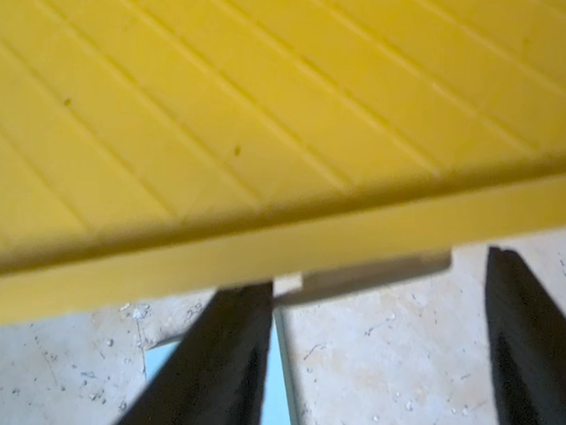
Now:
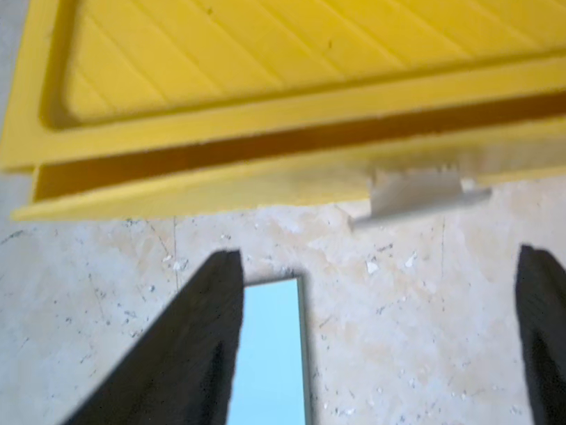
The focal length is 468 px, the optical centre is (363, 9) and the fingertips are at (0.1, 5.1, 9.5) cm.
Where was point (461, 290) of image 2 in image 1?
[454, 298]
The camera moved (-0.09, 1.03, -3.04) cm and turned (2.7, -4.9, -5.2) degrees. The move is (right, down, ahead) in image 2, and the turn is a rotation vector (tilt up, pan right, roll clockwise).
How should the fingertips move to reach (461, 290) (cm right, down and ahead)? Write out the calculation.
Same point in image 1: (454, 298)
Lens distortion: small
With the camera's turn undone = (454, 298) rotated by (-2.7, 4.9, 5.2) degrees = (471, 345)
Disparity in y = 345 - 290 = 55 px
Pixels from centre = 345 - 9 = 336 px
Depth = (focal length * move down - pixels from centre * move ahead) / disparity = (468 * 1.03 - 336 * (-3.04)) / 55 = (482.04 - (-1021.44)) / 55 = 1503.48 / 55 = 27.3 cm
Right of the camera: about 5.7 cm
Down from the camera: about 15.3 cm
From the fingertips = (right, down, depth) - fingertips = (5.7, 15.3, 27.3) - (0.1, 5.1, 9.5) = (5.6, 10.2, 17.8) cm
Between the fingers? no
